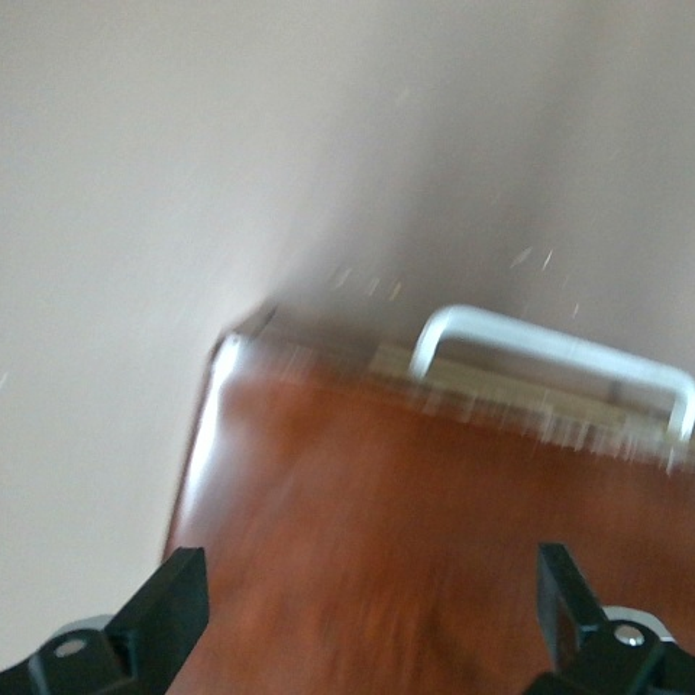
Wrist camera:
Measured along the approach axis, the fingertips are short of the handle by fifteen centimetres.
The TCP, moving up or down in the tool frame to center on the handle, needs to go seven centimetres up.
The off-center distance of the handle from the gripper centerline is five centimetres right.
